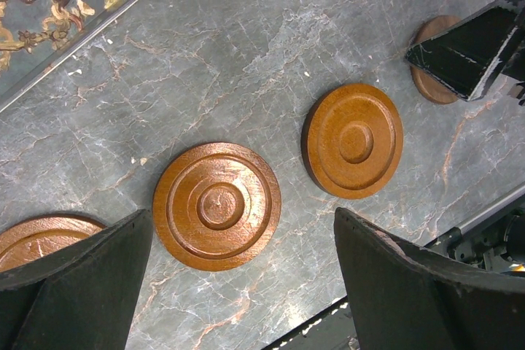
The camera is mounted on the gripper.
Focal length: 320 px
Which way should the wrist camera pan, right or left, to push the floral rectangular tray at (1, 39) out of the image soonest?
right

Does dragging the orange coaster at (39, 236) rightward take it away from the middle of the image?
no

